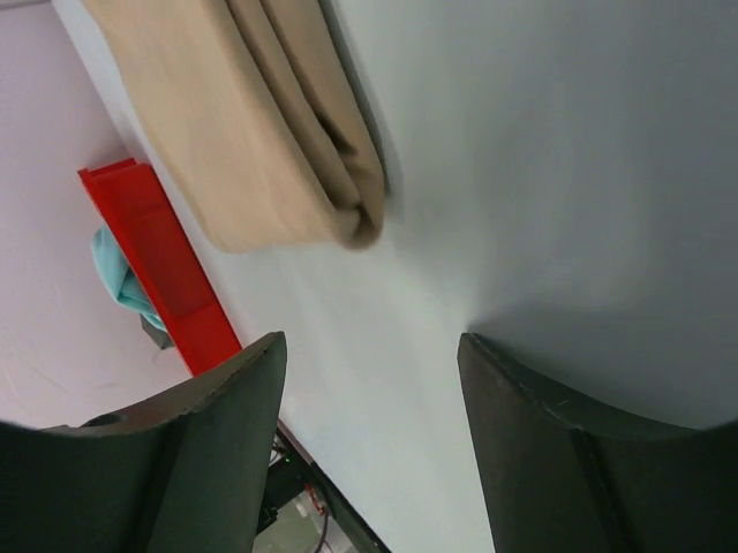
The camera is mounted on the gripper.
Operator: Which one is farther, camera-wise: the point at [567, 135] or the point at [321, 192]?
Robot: The point at [321, 192] is more distant.
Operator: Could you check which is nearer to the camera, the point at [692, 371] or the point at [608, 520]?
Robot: The point at [608, 520] sits closer.
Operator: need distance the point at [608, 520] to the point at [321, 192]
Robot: Best guess: 0.116 m.
